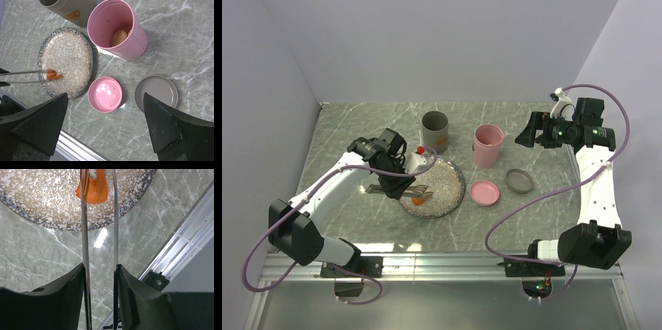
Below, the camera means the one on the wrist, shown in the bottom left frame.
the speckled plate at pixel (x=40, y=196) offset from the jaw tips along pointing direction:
0.126 m.
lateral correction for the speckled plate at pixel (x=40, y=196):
Left.
